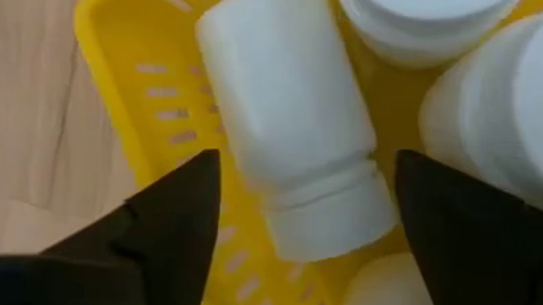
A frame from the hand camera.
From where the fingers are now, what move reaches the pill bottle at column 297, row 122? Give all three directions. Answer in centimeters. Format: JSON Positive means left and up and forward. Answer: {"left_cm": 0.3, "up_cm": 1.2, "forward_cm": 0.1}
